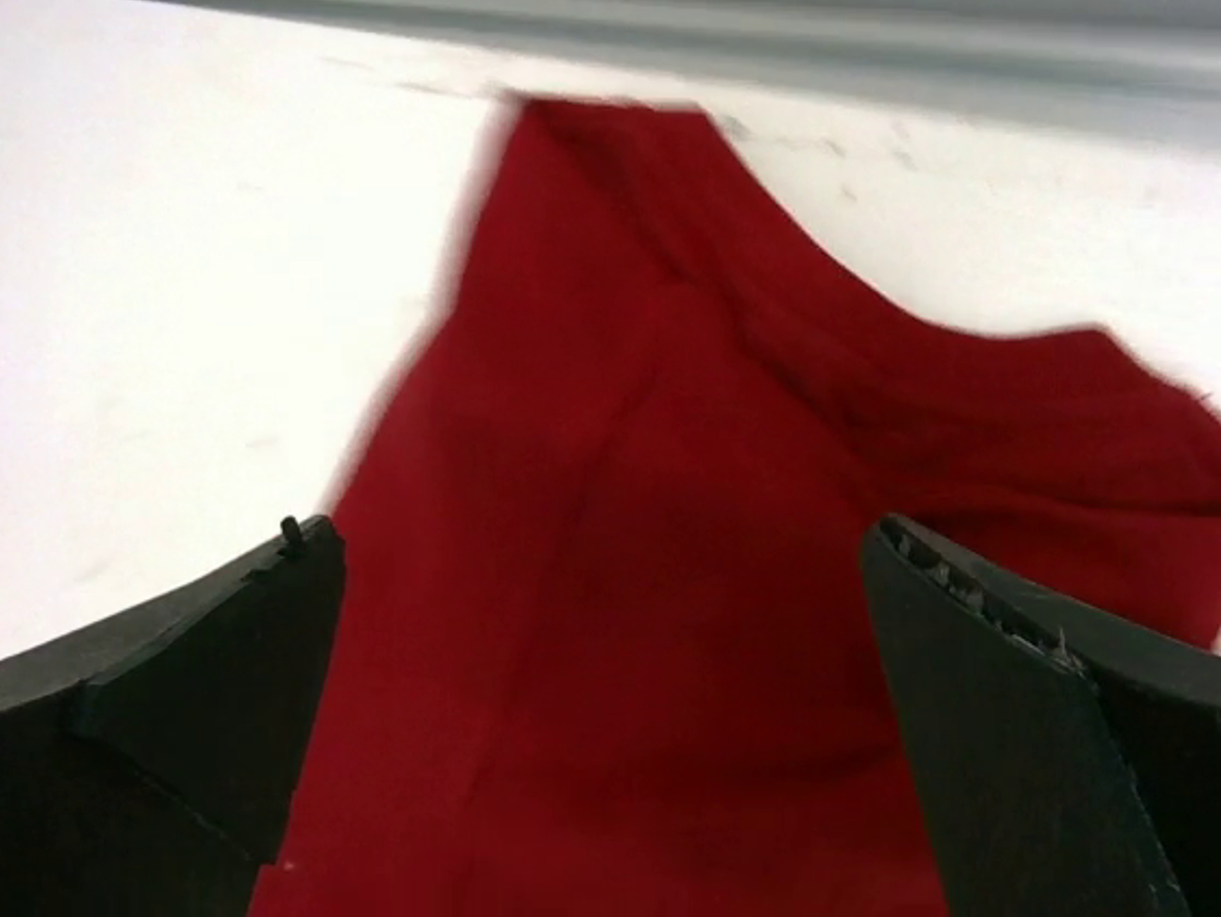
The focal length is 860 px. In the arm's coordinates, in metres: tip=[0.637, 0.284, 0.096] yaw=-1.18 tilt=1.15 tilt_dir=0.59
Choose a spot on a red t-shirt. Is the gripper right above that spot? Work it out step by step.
Red t-shirt: at (733, 635)
Where the gripper would land: (741, 567)
Error right in the picture ≈ -0.003 m
Error up in the picture ≈ -0.018 m
Picture right, in the arm's axes = (cos(yaw), sin(yaw)) = (cos(-1.18), sin(-1.18)) = (0.381, -0.925)
Picture up, in the arm's axes = (-sin(yaw), cos(yaw)) = (0.925, 0.381)
Move = error right * picture right + error up * picture up = -0.003 * (0.381, -0.925) + (-0.018) * (0.925, 0.381) = (-0.018, -0.004) m
Goal = tip + move = (0.637, 0.284) + (-0.018, -0.004) = (0.619, 0.280) m
Length of the move = sqrt((-0.018)^2 + (-0.004)^2) = 0.018 m
Lined up (within 0.02 m)? 0.018 < 0.02, so yes
